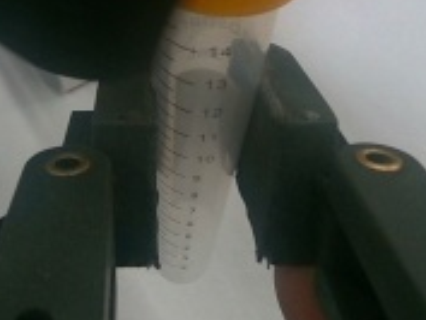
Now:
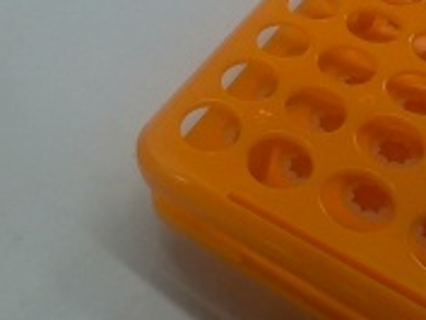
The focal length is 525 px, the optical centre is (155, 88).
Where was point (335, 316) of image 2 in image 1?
out of view
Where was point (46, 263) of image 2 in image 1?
out of view
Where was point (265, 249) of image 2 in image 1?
out of view
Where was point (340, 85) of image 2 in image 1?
out of view
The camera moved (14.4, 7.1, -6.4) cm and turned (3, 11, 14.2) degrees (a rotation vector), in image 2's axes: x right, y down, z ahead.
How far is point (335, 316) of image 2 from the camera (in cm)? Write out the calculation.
Same point in image 1: out of view, so can't triangulate
Estimated depth ≈ 14.0 cm
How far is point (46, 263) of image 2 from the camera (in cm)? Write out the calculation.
Same point in image 1: out of view, so can't triangulate
Estimated depth ≈ 18.0 cm
